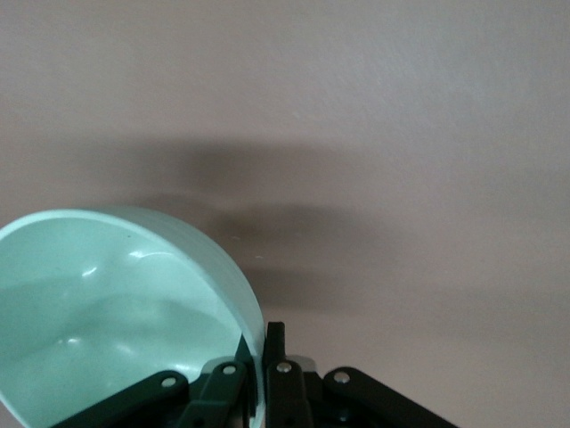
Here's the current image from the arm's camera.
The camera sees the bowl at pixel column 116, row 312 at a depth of 169 millimeters.
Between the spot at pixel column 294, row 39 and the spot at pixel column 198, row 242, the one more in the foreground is the spot at pixel column 198, row 242.
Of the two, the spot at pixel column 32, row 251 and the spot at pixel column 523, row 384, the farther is the spot at pixel column 523, row 384.
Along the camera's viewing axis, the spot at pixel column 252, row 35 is 183 millimeters out.
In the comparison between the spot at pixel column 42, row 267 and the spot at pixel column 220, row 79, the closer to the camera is the spot at pixel column 42, row 267.
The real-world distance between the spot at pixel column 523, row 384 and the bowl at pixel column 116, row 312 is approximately 254 millimeters.
